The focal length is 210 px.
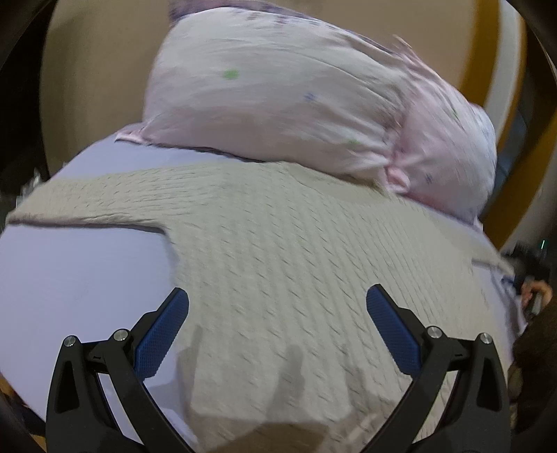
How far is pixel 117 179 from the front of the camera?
23.7cm

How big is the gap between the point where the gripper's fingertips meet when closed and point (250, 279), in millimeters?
61

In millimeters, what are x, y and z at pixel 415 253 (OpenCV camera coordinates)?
(218, 41, 283)

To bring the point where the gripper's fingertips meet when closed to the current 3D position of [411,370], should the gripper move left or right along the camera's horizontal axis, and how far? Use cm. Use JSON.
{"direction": "right", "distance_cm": 5.1}

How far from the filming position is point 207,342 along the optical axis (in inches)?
5.23

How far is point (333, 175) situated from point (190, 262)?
0.31 metres

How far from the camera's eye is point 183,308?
0.339ft

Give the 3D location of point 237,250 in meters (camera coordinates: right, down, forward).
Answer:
(-0.038, 0.022, 0.207)

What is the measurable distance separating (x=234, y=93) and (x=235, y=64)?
0.182 ft

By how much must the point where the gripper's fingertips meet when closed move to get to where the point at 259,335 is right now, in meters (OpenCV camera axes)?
(-0.012, 0.047, 0.019)

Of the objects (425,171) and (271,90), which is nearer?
(271,90)

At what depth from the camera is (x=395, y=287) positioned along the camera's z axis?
0.22m

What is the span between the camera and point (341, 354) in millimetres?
149

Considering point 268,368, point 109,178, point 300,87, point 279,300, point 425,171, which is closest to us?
point 268,368

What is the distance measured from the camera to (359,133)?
1.174 feet

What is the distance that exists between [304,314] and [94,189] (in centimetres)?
29.5

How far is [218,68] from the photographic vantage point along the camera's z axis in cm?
27.1

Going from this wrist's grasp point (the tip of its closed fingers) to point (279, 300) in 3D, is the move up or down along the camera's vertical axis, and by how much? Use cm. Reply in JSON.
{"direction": "down", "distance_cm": 2.8}

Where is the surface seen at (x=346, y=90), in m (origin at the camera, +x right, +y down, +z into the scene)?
(0.126, -0.244, 0.311)

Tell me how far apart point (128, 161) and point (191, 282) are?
258mm

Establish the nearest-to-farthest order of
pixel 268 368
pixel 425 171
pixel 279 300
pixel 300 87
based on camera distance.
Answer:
pixel 268 368 → pixel 279 300 → pixel 300 87 → pixel 425 171

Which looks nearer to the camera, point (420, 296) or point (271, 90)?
point (420, 296)

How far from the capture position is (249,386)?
0.12 m

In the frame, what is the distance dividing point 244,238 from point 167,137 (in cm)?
25.8

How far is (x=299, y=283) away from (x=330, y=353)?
0.07 metres

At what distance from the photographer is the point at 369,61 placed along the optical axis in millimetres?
307

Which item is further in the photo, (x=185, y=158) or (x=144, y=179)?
(x=185, y=158)
